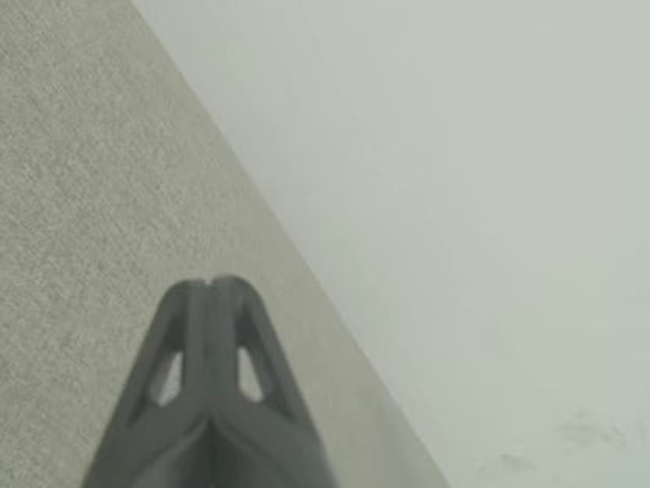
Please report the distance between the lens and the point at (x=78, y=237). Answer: Its depth is about 270 mm.
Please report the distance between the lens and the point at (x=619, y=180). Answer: Its depth is about 712 mm.
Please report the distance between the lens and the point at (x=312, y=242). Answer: Its depth is about 754 mm.
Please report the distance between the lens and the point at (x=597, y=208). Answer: Its depth is about 731 mm.
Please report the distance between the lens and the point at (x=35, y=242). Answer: Its depth is about 248 mm.
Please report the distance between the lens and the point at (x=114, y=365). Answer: Its depth is about 263 mm.
